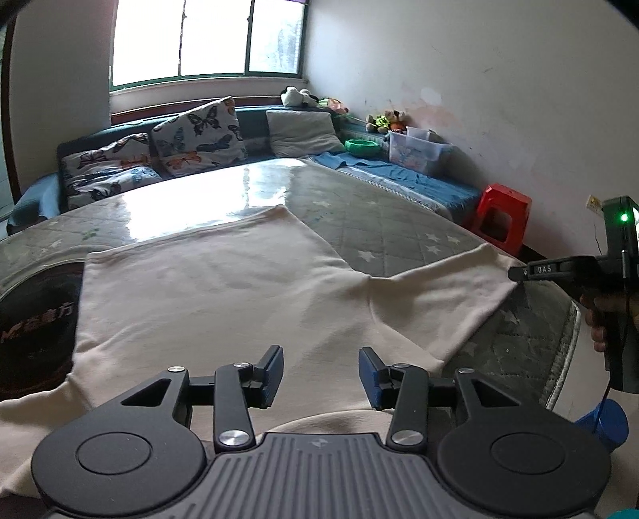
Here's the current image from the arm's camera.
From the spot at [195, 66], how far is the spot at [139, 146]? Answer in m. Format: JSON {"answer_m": 1.32}
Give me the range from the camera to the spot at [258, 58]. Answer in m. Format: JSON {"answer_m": 2.41}
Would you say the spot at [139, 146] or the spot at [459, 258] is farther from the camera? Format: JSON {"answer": "spot at [139, 146]"}
